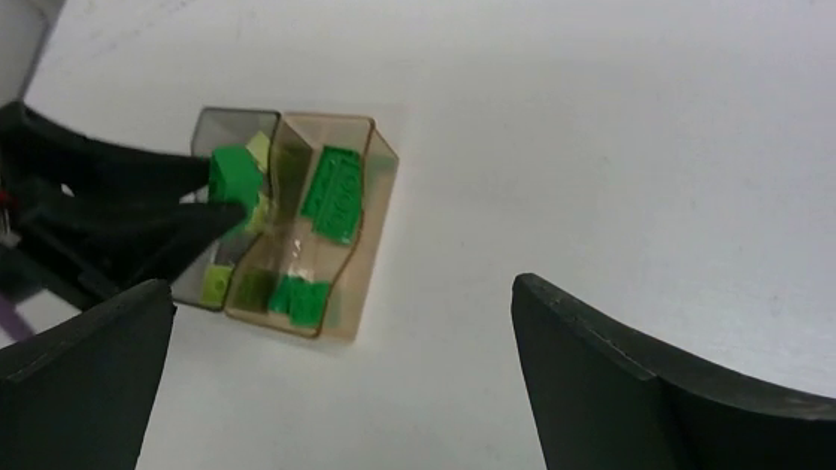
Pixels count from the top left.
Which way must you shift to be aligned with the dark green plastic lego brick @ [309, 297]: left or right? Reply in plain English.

Left!

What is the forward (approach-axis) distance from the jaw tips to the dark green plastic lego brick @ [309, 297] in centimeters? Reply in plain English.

15.4 cm ahead.

